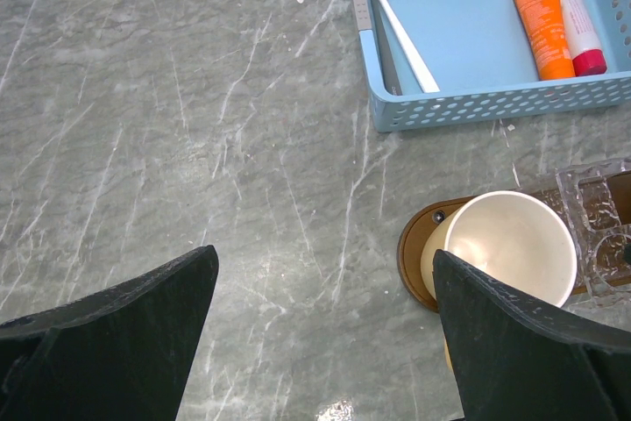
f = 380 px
The thin white toothbrush at (x=423, y=76) or the red cap at (x=589, y=63): which one is nearer the fingertips?
A. the thin white toothbrush
B. the red cap
A.
Left/right offset of the orange toothpaste at (x=555, y=66) with respect to the end effector?
A. 21.3 centimetres to the right
B. 21.3 centimetres to the left
A.
Is the orange toothpaste at (x=555, y=66) still farther away than 40 centimetres along the line the tool tip is pointing?
A. Yes
B. No
B.
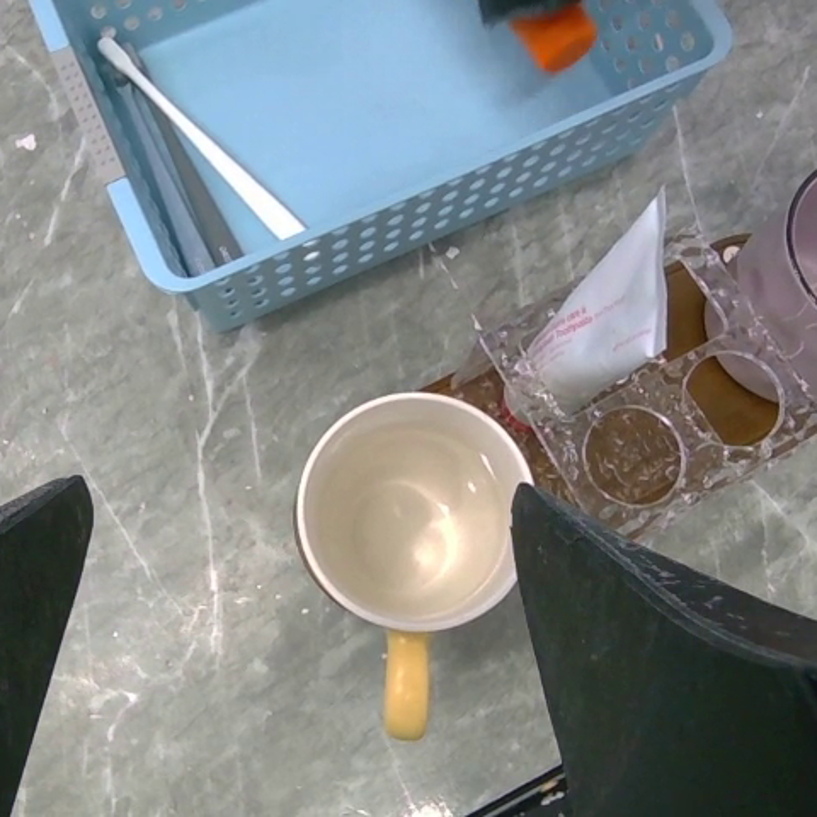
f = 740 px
The toothbrush at (x=262, y=203) or the tray at (x=382, y=106): which one is nearer the fingertips?
A. the tray
B. the toothbrush
B.
Left/right offset of the yellow handle at (x=407, y=651) with respect to the end effector?
A. 3.2 centimetres to the right
B. 3.2 centimetres to the left
A.
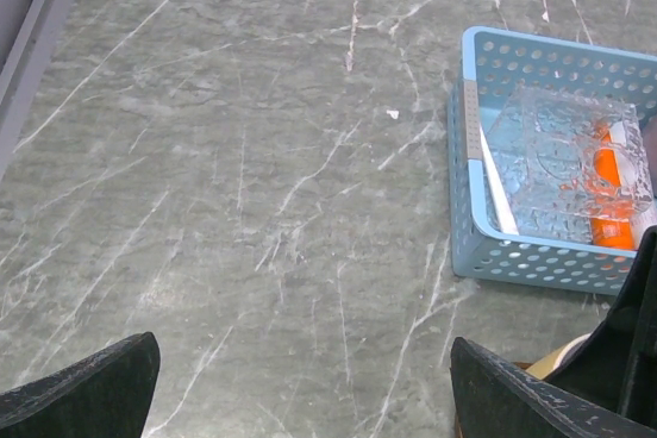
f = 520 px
Left/right offset of the basket at (x=508, y=58) with respect to the end effector?
A. 16.9 centimetres to the right
B. 16.9 centimetres to the left
A.
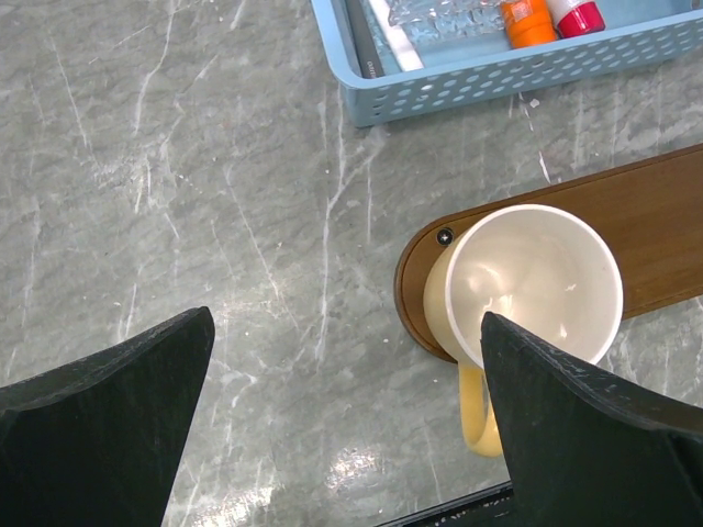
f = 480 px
Left/right offset of the red cap at (x=583, y=21) with respect to the end effector?
A. 15.8 centimetres to the left
B. 15.8 centimetres to the right
B.
